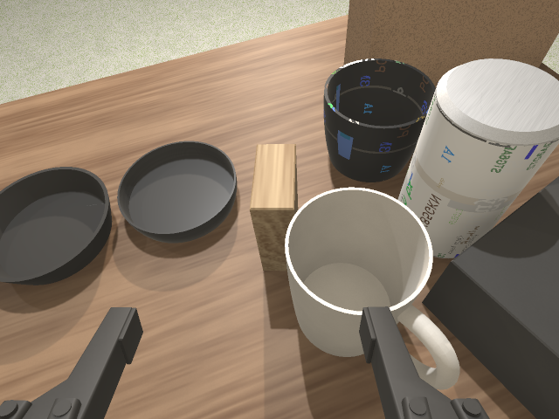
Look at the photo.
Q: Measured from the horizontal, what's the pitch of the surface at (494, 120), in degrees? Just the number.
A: 0
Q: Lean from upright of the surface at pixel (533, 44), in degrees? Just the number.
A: 0
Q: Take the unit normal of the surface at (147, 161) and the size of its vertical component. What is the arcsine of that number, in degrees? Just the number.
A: 7
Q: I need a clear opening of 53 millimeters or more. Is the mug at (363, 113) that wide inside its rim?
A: yes
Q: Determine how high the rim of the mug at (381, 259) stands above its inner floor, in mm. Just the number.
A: 81
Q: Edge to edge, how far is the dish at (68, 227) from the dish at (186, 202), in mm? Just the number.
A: 6
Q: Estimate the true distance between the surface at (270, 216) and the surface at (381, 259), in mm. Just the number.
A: 81
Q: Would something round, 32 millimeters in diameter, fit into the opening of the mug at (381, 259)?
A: yes
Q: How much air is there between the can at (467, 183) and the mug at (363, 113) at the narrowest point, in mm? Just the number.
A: 14
